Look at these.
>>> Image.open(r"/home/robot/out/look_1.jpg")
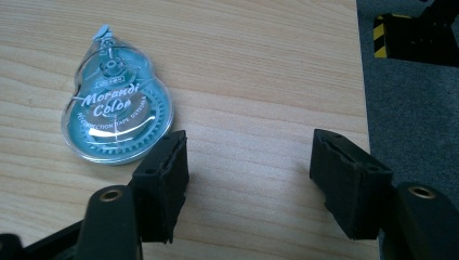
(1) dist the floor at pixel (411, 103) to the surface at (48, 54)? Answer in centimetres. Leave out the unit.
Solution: 118.5
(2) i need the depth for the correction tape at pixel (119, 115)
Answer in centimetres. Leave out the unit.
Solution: 10.8
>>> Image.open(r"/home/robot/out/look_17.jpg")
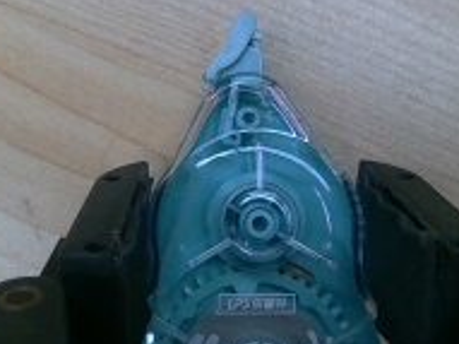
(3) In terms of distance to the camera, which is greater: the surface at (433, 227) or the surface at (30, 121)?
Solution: surface at (30, 121)
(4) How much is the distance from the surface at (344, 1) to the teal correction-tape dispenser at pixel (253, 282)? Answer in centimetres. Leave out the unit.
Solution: 6.9
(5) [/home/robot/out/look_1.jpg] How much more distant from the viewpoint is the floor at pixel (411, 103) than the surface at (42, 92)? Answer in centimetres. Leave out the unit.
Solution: 82.1
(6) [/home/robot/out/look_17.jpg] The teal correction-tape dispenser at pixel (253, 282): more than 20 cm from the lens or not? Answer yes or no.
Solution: No.
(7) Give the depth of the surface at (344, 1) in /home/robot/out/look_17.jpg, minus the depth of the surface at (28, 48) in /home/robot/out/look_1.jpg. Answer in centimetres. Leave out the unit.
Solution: -4.0
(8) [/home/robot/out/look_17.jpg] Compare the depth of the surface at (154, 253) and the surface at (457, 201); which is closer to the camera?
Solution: surface at (154, 253)
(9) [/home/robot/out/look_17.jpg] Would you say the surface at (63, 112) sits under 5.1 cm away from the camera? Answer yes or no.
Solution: No.
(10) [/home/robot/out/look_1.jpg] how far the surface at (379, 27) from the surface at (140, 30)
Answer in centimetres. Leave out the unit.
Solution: 141.2
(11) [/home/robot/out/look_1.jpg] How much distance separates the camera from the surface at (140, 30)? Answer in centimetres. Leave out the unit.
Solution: 16.4
